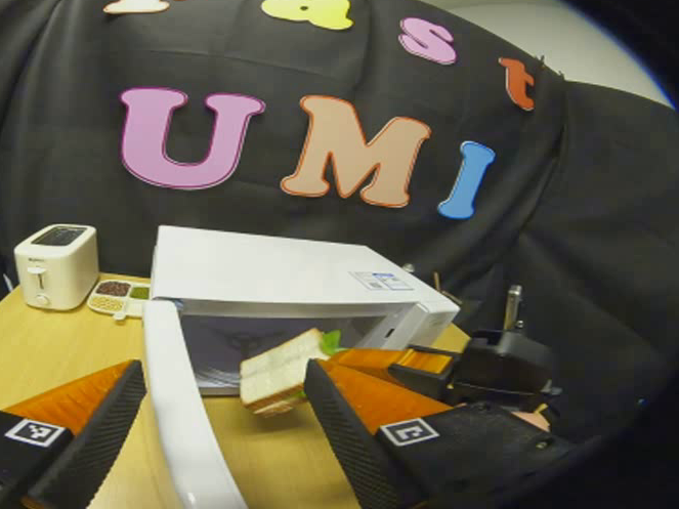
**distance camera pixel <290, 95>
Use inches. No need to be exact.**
25 inches from the camera.

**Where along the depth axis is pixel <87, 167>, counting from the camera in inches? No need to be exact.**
Close to 21 inches.

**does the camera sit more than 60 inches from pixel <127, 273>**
No.

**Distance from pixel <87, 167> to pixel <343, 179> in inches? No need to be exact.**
It comes to 24 inches.

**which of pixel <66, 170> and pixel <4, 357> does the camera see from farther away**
My answer is pixel <66, 170>.

